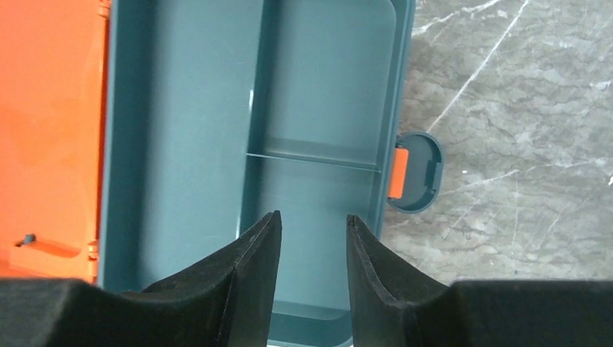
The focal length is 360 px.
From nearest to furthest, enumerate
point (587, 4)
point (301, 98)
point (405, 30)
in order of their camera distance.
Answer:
point (405, 30)
point (301, 98)
point (587, 4)

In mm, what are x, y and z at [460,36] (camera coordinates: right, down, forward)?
(132, -117, 297)

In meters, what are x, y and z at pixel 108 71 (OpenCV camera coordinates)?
(-0.112, -0.058, 0.207)

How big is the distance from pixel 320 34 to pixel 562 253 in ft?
0.956

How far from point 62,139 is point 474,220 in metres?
0.329

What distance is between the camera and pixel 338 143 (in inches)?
8.40

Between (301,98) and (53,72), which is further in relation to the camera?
(53,72)

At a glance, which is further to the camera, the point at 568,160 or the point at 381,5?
the point at 568,160

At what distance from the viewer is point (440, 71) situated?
0.992 ft

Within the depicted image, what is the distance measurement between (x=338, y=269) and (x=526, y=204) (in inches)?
7.80

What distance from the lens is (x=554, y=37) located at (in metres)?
0.290

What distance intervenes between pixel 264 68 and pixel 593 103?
0.932 feet

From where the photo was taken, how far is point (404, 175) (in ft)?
0.626

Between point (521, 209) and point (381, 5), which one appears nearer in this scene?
point (381, 5)

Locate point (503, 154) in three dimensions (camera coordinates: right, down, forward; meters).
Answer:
(0.174, -0.017, 0.305)

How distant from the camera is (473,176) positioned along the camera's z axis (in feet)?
1.018

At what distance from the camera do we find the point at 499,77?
0.979ft

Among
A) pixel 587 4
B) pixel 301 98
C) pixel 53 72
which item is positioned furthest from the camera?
pixel 587 4

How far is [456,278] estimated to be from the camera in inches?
12.69

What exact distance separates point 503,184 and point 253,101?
0.236m

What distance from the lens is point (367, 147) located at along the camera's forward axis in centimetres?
21.2

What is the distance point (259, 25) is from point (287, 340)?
181mm

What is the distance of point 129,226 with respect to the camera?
22.4 cm
